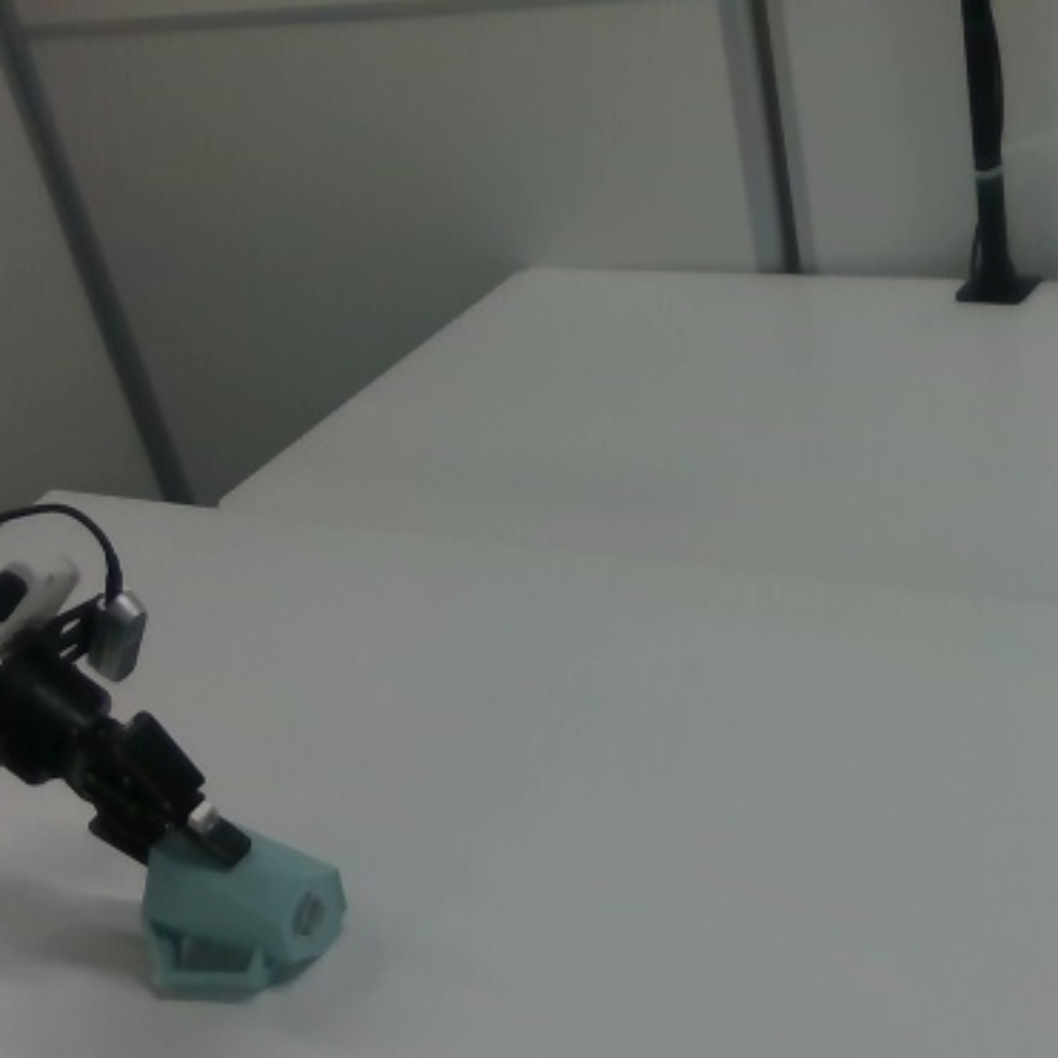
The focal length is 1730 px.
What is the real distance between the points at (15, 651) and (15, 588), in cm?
4.6
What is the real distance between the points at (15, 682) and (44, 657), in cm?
2.7
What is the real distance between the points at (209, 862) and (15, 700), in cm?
15.4
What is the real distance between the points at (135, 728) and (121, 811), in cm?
7.6
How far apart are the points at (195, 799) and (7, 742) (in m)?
0.117
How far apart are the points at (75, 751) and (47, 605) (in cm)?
9.3
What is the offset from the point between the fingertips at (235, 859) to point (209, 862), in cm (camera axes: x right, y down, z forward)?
-1.8, 0.2, 0.5
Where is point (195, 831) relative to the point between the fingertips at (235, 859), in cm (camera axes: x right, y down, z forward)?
-1.9, -2.0, -2.0
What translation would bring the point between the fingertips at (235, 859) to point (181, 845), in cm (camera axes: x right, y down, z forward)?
-3.5, -0.9, 0.3
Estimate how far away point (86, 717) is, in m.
1.065
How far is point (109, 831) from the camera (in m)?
1.126
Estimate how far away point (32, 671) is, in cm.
106.7
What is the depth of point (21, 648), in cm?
108.2
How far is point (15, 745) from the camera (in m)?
1.058
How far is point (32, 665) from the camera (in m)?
1.069
